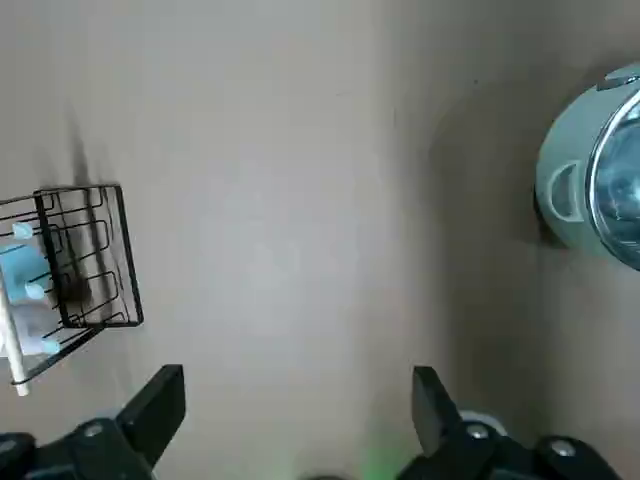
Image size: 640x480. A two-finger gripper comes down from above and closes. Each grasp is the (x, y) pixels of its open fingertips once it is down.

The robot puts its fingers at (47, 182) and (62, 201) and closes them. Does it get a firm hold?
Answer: Yes

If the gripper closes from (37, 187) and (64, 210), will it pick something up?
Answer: Yes

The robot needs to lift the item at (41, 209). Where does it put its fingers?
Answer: [[42, 181], [64, 202]]

